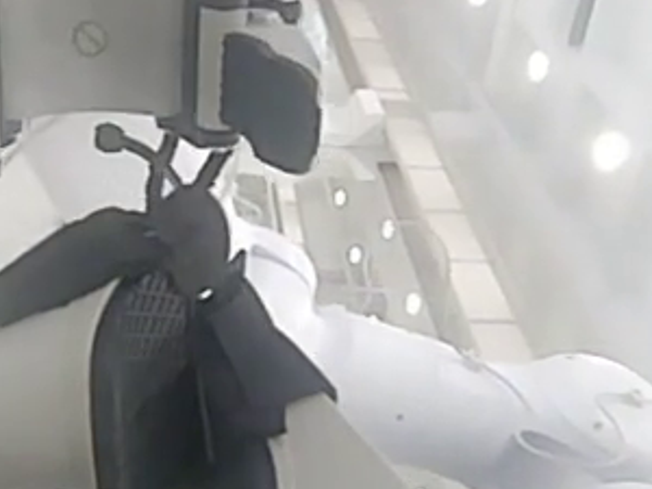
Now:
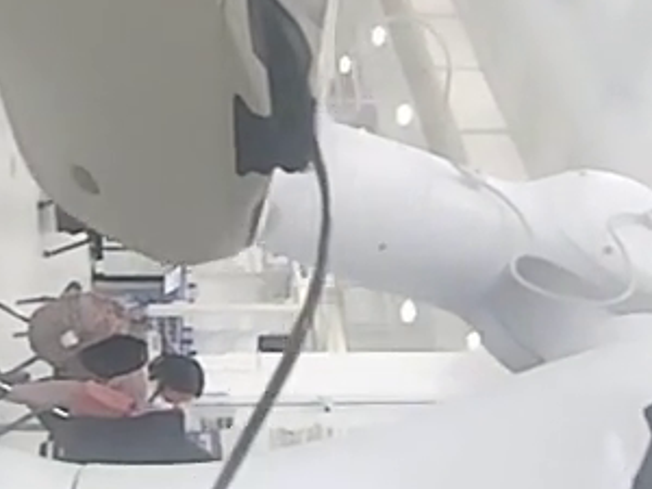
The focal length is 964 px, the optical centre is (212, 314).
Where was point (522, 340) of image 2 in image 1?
out of view
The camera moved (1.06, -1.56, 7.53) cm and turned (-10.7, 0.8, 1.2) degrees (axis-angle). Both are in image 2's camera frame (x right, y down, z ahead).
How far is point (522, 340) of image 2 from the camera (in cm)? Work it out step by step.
Same point in image 1: out of view, so can't triangulate
Depth by eye ≈ 53.5 cm
